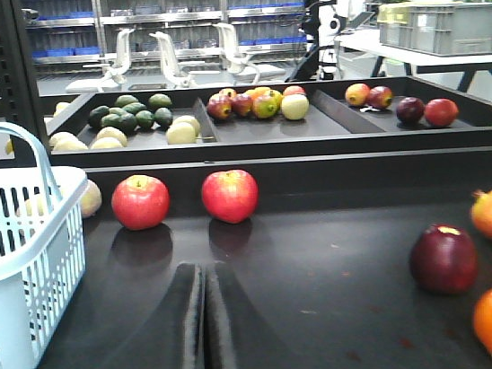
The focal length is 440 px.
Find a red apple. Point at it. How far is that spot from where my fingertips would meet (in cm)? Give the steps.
Where the fingertips would meet: at (202, 296), depth ≈ 12.0 cm
Red apple: at (443, 261), depth ≈ 52.5 cm
Ahead = object depth − fingertip depth = 52.5 − 12.0 = 40.5 cm
Right of the fingertips ≈ 28.4 cm
Down from the fingertips ≈ 5.9 cm
Straight-line distance = √(ahead² + right² + down²) = √(40.5² + 28.4² + 5.9²) = 49.8 cm
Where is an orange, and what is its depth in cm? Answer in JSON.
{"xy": [483, 310], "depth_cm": 45.0}
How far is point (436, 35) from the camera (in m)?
2.01
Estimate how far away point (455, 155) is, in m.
0.85
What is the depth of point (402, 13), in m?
2.29
